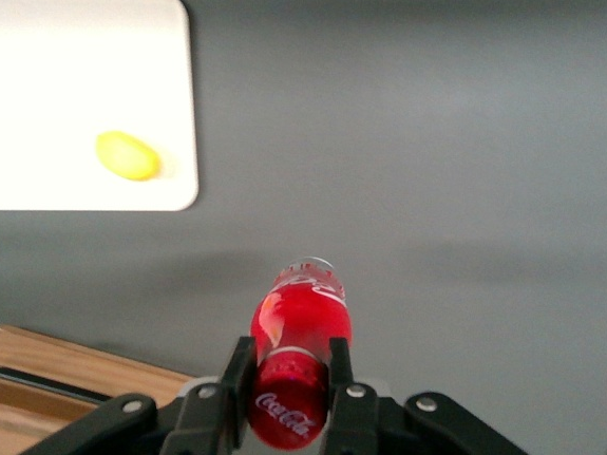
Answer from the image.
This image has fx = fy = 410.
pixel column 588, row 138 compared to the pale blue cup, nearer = No pale blue cup in this image
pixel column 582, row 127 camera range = 20.0 inches
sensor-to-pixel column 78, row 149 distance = 20.4 inches
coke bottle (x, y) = column 298, row 360
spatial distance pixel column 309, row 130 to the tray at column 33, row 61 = 13.6 inches
